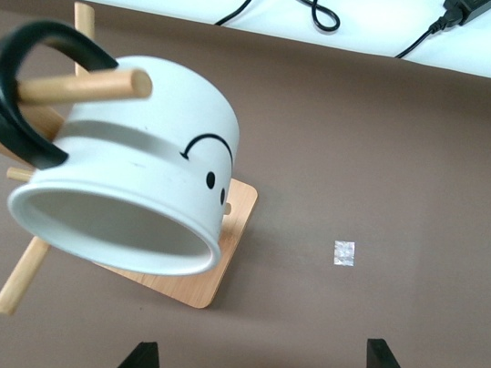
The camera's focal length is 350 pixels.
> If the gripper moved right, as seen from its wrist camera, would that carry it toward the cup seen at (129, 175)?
no
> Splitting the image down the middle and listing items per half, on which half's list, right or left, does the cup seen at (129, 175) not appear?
right
